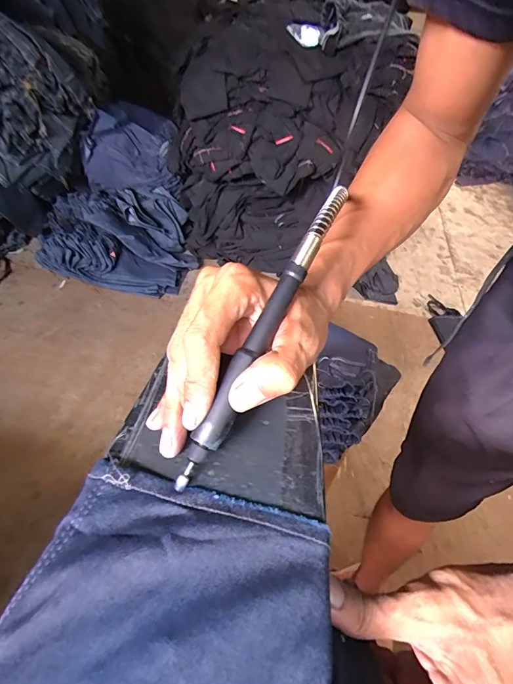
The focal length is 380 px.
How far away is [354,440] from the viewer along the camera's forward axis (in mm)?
663

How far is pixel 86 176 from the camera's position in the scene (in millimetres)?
2140

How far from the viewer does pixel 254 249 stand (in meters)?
2.07

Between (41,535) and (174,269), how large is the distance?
1.25 m

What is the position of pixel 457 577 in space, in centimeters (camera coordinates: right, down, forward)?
(11.3, 13.3, 21.5)

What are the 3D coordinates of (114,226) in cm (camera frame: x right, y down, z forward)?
(-72.9, -59.4, 196.3)

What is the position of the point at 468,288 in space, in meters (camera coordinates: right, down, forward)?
(1.231, -0.311, 2.226)

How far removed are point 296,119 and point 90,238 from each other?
3.603 ft

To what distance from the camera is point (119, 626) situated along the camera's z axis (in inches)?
6.67

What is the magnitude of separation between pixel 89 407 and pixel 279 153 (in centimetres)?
120.5

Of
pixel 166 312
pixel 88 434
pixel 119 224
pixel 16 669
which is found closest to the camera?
pixel 16 669

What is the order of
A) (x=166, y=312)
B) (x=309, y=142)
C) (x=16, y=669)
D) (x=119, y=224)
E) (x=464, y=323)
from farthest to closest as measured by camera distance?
(x=119, y=224) > (x=166, y=312) > (x=309, y=142) > (x=464, y=323) > (x=16, y=669)

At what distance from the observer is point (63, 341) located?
1628mm

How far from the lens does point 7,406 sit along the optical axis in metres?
1.37

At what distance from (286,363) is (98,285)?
1.84 metres

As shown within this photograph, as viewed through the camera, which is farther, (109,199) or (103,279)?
(109,199)

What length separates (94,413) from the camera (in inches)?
53.78

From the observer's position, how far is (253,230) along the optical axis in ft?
6.50

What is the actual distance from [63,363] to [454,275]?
2144 millimetres

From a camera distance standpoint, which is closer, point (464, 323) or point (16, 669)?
point (16, 669)

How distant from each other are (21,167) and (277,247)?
130.9 cm

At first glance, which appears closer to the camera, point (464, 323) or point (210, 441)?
point (210, 441)

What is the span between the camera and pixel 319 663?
0.533ft
